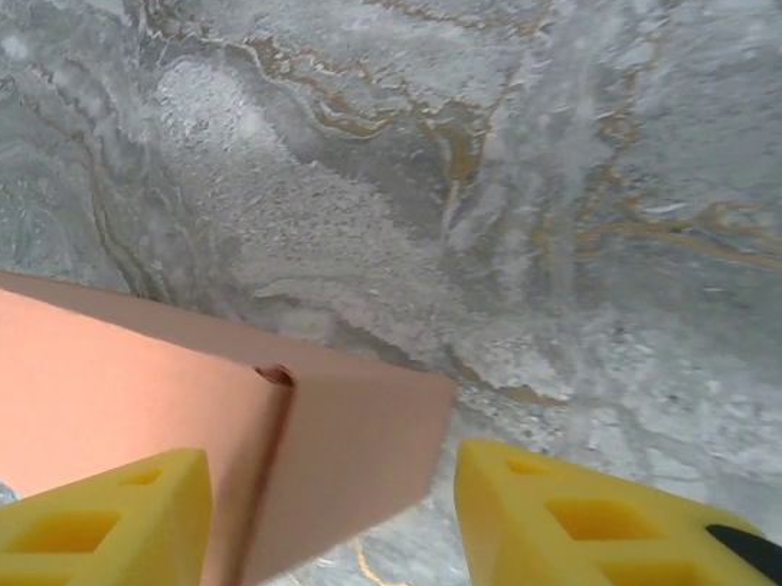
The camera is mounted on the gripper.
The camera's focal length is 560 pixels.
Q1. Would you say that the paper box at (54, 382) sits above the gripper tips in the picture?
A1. Yes.

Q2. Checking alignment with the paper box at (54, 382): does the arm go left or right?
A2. Left.

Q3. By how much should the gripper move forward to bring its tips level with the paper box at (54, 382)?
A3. 3.0cm.

